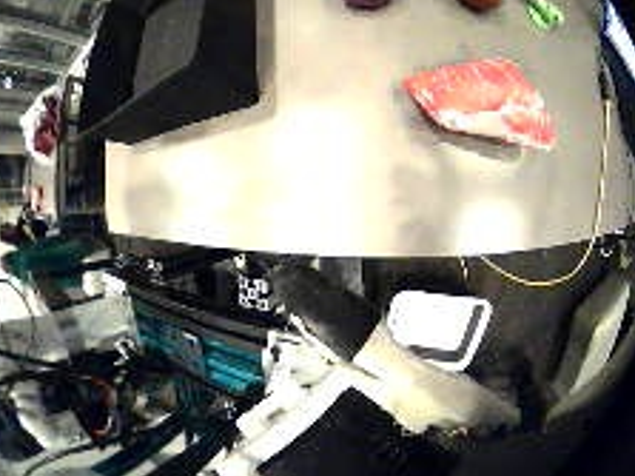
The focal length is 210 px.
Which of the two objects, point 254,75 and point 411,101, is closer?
point 411,101

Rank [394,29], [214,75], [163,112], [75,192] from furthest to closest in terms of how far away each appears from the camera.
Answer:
[75,192], [163,112], [394,29], [214,75]

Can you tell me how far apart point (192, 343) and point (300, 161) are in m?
0.34

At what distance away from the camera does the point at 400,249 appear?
26.3 cm

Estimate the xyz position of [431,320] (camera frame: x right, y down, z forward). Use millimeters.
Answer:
(474, 348, 844)

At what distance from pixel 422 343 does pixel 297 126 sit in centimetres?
98.9

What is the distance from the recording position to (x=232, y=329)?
11.11 inches

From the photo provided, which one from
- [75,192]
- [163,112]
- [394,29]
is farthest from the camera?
[75,192]

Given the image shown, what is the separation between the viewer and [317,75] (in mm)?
239

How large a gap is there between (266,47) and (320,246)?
0.31 meters

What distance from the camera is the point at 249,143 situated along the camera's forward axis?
0.28 m

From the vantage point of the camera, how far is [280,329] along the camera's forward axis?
0.26m

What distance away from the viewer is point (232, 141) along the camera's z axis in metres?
0.29

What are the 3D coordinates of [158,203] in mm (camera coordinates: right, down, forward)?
(-317, -59, 352)

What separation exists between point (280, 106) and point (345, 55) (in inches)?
4.58

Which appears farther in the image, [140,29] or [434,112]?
[140,29]

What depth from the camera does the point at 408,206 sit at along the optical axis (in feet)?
0.82

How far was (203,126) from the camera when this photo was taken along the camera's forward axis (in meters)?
0.29

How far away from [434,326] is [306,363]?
81.4 cm

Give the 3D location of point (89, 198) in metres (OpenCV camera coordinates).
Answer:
(-2.387, -0.314, 1.443)

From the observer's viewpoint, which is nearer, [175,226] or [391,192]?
[391,192]

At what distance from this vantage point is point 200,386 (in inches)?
12.89

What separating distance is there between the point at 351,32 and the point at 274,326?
0.41 m
